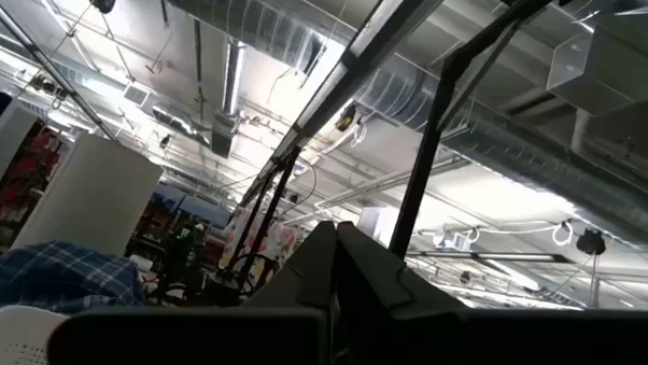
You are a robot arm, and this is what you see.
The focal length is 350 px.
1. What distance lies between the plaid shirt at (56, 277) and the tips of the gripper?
Close to 441 mm.
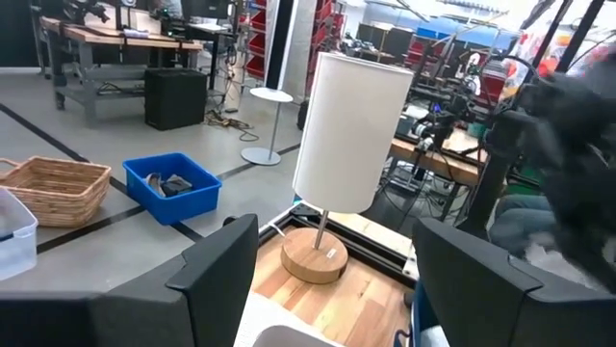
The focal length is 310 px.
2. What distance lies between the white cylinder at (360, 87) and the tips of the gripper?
Close to 376 mm.
